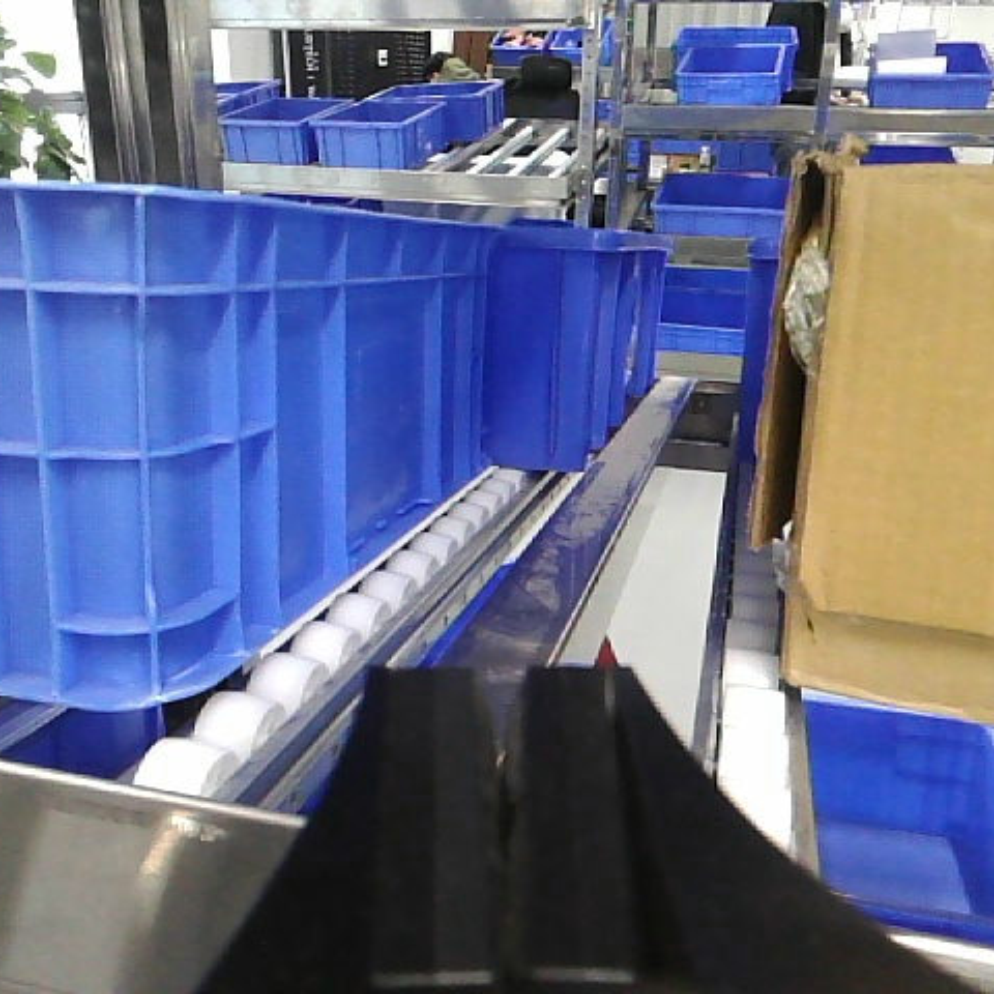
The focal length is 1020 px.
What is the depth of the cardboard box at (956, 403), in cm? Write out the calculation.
True size ≈ 21.3 cm
Endpoints: (956, 168), (956, 713)
Size in pixels = 713 - 168 = 545 px
Depth = focal length · true size / size in pixels = 1020 · 21.3 / 545 = 39.9 cm
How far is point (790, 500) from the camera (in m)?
0.456
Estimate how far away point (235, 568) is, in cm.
39.9
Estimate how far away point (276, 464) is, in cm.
42.1
